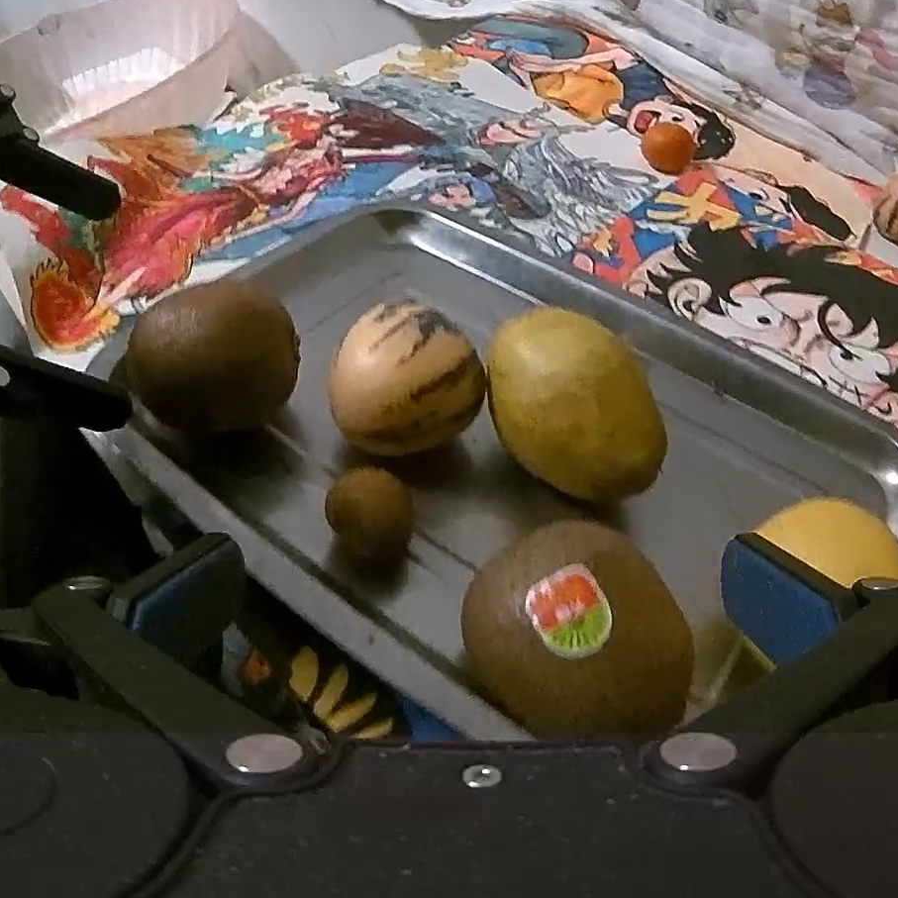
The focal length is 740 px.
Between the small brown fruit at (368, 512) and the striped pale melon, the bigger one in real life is the striped pale melon.
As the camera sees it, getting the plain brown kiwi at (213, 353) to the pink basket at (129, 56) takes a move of 0.525 metres to the left, 0.529 metres up and 0.866 metres forward.
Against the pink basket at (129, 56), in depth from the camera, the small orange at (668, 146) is closer.
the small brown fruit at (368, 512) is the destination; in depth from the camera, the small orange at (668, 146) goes closer
